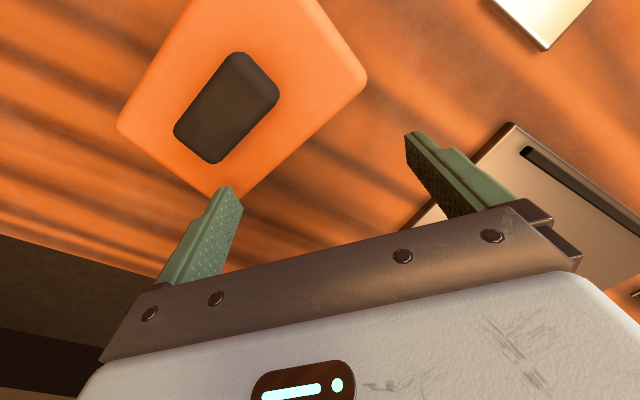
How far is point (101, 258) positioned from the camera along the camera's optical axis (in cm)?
25.9

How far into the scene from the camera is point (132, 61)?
0.153m

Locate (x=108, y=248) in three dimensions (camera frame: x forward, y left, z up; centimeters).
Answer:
(25.1, 22.1, -5.1)

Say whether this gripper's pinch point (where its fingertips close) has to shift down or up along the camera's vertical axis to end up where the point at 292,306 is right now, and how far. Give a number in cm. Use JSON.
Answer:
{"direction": "down", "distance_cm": 4.1}

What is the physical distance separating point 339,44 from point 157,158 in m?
0.134

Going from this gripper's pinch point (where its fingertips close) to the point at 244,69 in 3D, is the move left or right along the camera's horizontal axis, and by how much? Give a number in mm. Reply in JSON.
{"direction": "left", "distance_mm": 33}

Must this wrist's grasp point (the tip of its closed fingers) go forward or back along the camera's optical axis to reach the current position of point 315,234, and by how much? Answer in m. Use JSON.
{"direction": "forward", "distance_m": 0.086}

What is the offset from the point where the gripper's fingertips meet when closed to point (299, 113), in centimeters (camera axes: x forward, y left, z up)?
(-1.0, 1.0, 3.5)

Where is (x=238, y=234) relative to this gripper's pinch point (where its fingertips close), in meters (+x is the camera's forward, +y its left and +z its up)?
(0.087, 0.079, -0.051)

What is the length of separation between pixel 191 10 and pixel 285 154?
0.084 m

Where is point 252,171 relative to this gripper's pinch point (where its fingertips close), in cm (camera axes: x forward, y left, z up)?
(1.2, 4.4, 0.3)

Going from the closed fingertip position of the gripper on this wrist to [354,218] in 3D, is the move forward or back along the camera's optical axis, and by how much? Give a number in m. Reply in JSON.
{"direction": "forward", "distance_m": 0.074}

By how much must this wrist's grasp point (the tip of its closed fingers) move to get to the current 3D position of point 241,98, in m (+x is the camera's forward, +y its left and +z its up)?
(-0.034, 0.037, 0.034)

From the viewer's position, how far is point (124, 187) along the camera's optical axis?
207 mm

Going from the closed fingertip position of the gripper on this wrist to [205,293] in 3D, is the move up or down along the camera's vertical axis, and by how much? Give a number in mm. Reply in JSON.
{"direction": "down", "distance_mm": 43}

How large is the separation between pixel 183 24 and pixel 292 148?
82 mm

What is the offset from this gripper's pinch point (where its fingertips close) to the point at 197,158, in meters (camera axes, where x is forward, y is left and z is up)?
(0.007, 0.079, 0.011)

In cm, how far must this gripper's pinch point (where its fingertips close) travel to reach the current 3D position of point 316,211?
7.5

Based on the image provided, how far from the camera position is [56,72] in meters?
0.157

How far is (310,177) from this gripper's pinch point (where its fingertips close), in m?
0.050
